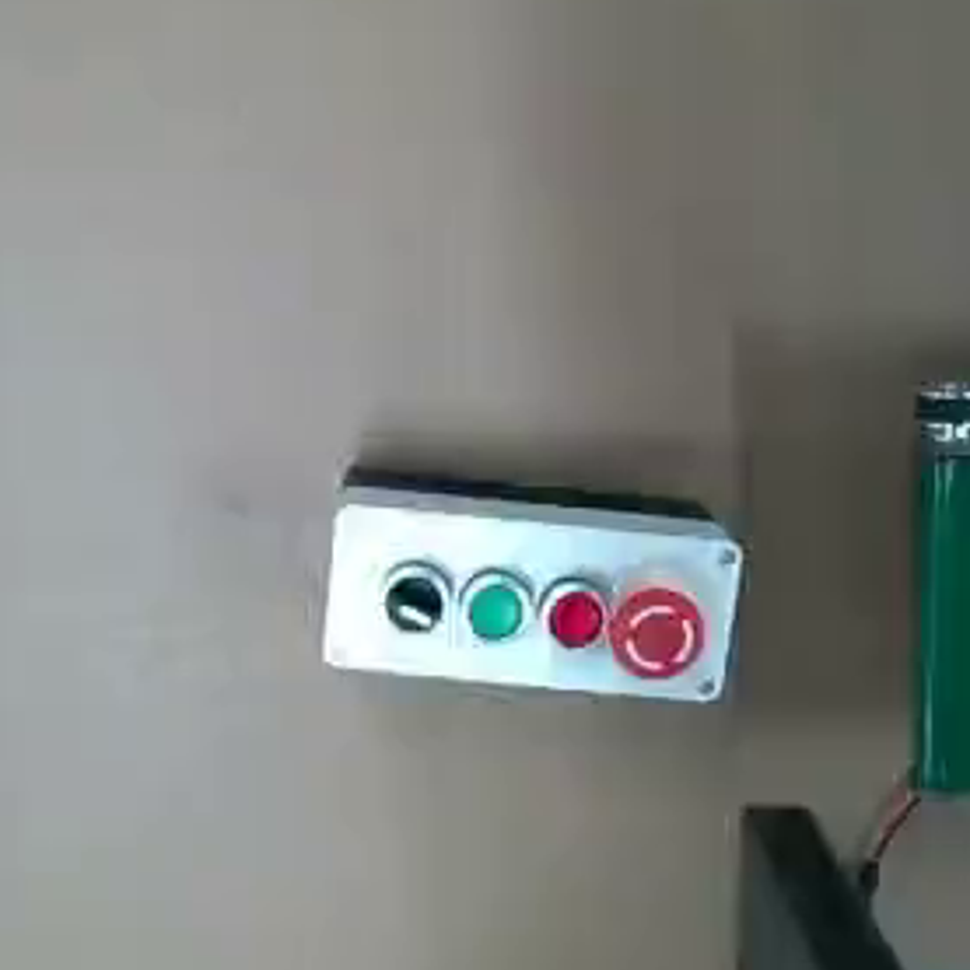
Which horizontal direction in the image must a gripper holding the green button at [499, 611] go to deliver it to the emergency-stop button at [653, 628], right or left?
right
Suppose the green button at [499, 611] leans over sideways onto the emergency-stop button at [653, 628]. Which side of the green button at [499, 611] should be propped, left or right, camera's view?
right
